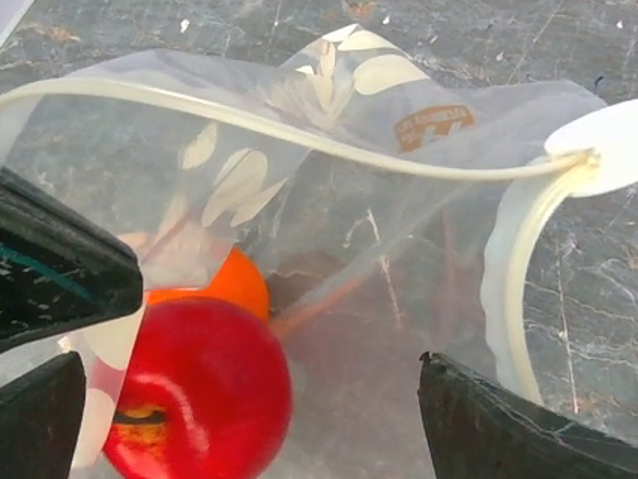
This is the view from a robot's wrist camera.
Input: From the wrist camera view, how far is the orange fruit located at (237, 284) from the fingertips, in mm? Use a full sentence.
Output: Right now, the orange fruit located at (237, 284) is 148 millimeters from the gripper tips.
Input: Is the target, the red round fruit located at (204, 404), left or right of where the fingers are? Use a full sentence.
Output: The side of the gripper that the red round fruit located at (204, 404) is on is the left.
